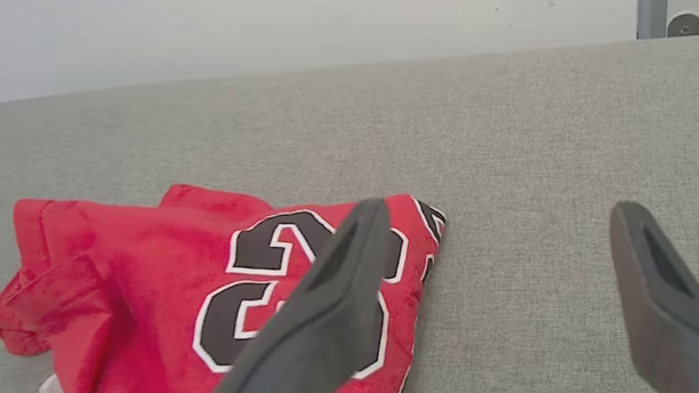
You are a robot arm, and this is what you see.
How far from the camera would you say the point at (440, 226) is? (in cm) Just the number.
32.6
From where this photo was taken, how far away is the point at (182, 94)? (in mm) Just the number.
580
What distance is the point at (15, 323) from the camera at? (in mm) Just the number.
352
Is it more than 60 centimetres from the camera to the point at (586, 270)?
No
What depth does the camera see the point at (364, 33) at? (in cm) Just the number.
72.5
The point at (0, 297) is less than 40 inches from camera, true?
Yes
